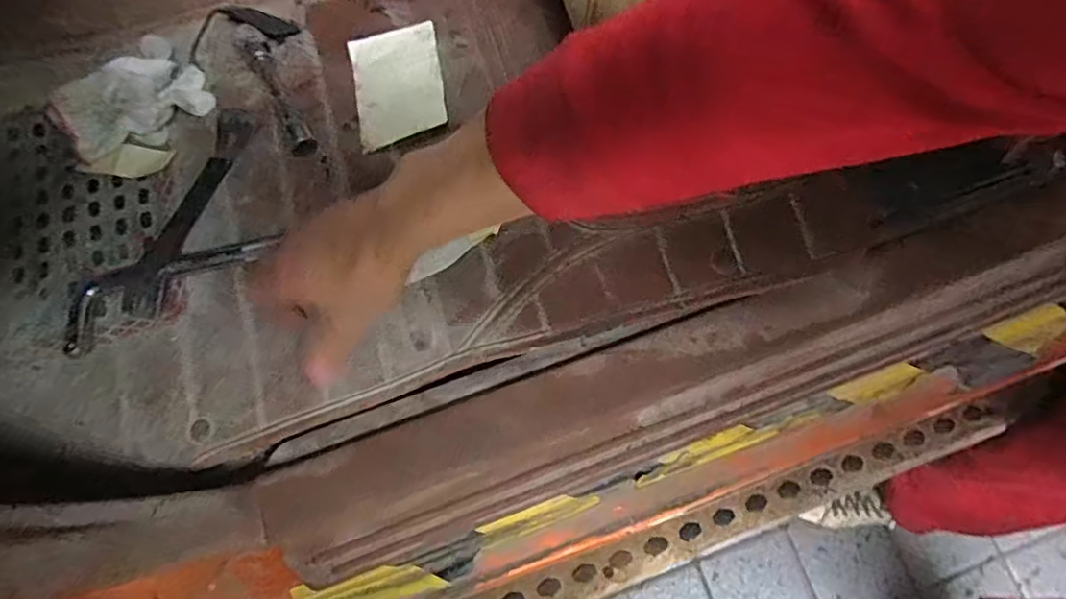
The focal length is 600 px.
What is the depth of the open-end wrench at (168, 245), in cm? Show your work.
Edge pixels: (236, 108), (80, 311)
True size parallel to the image plane ≈ 21.2 cm
Size in pixels = √((236 − 80)² + (311 − 108)²) = 256 px
Distance from the camera = focal length × true size / size in pixels = 600 × 21.2 / 256 = 49.7 cm
